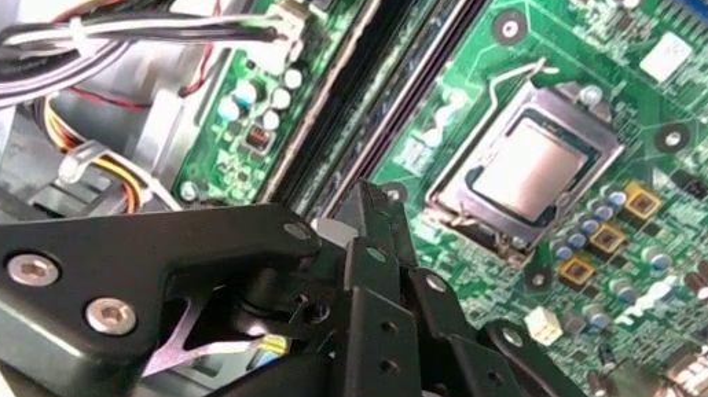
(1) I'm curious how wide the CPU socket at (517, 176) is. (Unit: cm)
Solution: 6.5 cm.
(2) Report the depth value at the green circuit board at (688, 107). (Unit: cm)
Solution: 19.5 cm.
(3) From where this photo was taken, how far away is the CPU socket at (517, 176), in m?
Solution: 0.209 m.
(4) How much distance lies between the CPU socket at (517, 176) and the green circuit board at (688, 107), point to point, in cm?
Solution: 6.4 cm.
